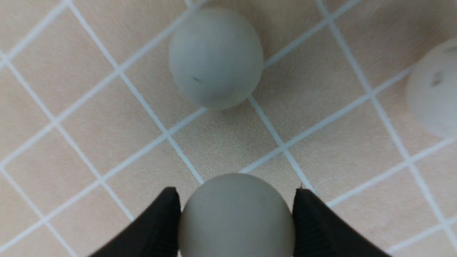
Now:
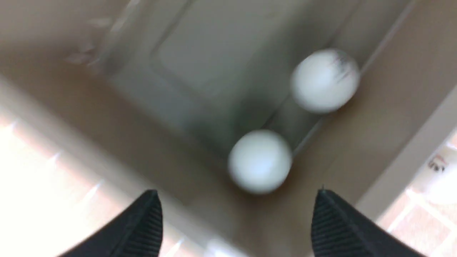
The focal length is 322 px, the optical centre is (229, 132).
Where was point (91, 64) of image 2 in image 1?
out of view
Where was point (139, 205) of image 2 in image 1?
on the gripper
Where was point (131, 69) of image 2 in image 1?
out of view
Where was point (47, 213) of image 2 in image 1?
out of view
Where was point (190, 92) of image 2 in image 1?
out of view
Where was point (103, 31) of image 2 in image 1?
out of view
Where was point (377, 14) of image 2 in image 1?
out of view
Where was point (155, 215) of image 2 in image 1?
on the gripper
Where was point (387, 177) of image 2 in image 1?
out of view
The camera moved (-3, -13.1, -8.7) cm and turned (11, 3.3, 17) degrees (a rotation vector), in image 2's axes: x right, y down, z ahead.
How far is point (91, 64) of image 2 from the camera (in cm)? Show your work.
Same point in image 1: out of view, so can't triangulate
Depth by eye: about 23.8 cm
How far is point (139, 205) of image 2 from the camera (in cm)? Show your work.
Same point in image 1: it moves with the camera, so can't triangulate
Depth by eye: about 10.0 cm
